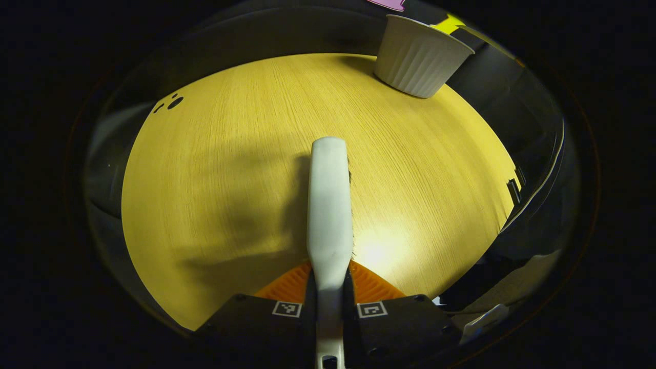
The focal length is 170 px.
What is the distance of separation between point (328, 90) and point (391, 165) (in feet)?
0.665

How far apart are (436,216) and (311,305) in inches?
8.09

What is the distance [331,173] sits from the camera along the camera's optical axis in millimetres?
131

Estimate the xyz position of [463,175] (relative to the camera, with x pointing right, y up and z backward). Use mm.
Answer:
(249, 27, -225)

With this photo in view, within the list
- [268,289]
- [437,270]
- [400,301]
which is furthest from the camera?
[437,270]

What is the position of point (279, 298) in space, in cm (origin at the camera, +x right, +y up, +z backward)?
(-3.0, -7.6, -7.6)

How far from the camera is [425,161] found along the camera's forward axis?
222 millimetres

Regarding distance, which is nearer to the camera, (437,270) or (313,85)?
(437,270)

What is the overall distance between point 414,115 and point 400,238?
0.862 feet

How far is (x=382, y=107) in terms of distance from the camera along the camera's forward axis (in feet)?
0.842

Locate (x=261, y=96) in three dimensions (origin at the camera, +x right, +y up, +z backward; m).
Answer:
(-0.125, 0.195, -0.244)

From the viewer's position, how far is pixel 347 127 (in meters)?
0.228

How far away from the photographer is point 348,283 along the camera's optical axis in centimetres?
9.7

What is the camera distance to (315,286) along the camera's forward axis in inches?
3.87

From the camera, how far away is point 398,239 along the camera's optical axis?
17.7 centimetres

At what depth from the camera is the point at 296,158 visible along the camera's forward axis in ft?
0.665

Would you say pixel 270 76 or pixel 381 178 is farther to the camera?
pixel 270 76

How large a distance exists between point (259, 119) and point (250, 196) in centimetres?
14.1

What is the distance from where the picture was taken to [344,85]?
274 mm

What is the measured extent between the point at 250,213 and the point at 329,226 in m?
0.108

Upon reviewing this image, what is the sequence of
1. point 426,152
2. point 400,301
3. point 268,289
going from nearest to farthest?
point 400,301, point 268,289, point 426,152

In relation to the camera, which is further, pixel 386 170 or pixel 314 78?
pixel 314 78

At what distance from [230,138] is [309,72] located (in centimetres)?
25.8
